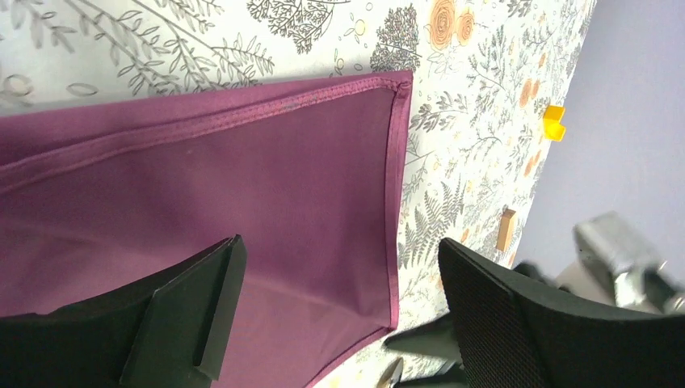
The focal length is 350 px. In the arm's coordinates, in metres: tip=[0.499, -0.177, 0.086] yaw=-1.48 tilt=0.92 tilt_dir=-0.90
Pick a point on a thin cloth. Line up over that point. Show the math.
Thin cloth: at (141, 178)
Going straight down, the gripper lands at: (252, 198)
Gap right in the image ≈ -0.052 m
Gap up in the image ≈ 0.027 m
Image right, in the arm's axes = (cos(yaw), sin(yaw)) = (cos(-1.48), sin(-1.48)) = (0.091, -0.996)
Image up, in the arm's axes = (-sin(yaw), cos(yaw)) = (0.996, 0.091)
Move = gap right × image right + gap up × image up = -0.052 × (0.091, -0.996) + 0.027 × (0.996, 0.091) = (0.022, 0.054) m
Target = tip + move = (0.499, -0.177) + (0.022, 0.054) = (0.521, -0.123) m
Distance to move = √(0.022² + 0.054²) = 0.058 m
Lined up before moving (within 0.02 m)? 0.058 ≥ 0.02, so no
